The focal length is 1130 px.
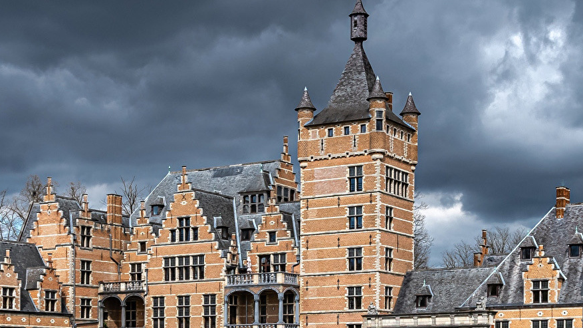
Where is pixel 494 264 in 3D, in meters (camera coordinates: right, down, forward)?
(10.46, 5.15, 58.98)

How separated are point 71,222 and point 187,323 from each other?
926 centimetres

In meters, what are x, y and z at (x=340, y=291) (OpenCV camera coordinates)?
(2.51, 6.56, 58.69)

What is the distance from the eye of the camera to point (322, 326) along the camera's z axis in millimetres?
59015

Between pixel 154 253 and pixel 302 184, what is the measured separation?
10508mm

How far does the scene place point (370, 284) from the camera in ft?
190

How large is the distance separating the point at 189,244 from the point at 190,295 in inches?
113

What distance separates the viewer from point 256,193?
217ft

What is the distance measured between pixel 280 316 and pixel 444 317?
1829cm

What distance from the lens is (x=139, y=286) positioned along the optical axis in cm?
6653

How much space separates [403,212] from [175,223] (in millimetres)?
13164

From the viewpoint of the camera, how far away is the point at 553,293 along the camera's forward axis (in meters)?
54.1

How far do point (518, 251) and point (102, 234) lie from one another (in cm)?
2537

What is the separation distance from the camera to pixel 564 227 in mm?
56699

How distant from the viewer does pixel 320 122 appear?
198 feet

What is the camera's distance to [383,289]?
58.4 metres

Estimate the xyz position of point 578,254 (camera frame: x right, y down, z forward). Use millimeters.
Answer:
(13794, 4325, 55237)

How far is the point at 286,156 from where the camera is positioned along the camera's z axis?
67.9 meters
